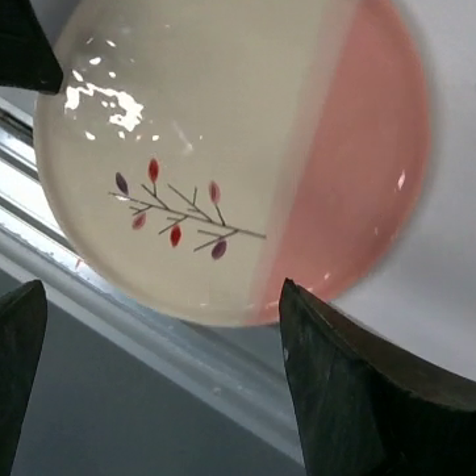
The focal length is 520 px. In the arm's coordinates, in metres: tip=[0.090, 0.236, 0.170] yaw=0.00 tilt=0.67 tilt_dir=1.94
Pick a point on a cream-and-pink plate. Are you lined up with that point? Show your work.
Cream-and-pink plate: pixel (234, 137)
Where the gripper would land if lowered vertically: (251, 196)
Gap right in the image ≈ -0.010 m
Gap up in the image ≈ 0.033 m
Image right, in the arm's axes = (cos(yaw), sin(yaw)) = (cos(0.00), sin(0.00)) = (1.000, 0.000)
Image up, in the arm's axes = (-sin(yaw), cos(yaw)) = (0.000, 1.000)
Move = gap right × image right + gap up × image up = -0.010 × (1.000, 0.000) + 0.033 × (0.000, 1.000) = (-0.010, 0.033) m
Goal = tip + move = (0.090, 0.236) + (-0.010, 0.033) = (0.080, 0.269) m
Length of the move = √((-0.010)² + 0.033²) = 0.034 m
Lined up (within 0.02 m)? 0.034 ≥ 0.02, so no
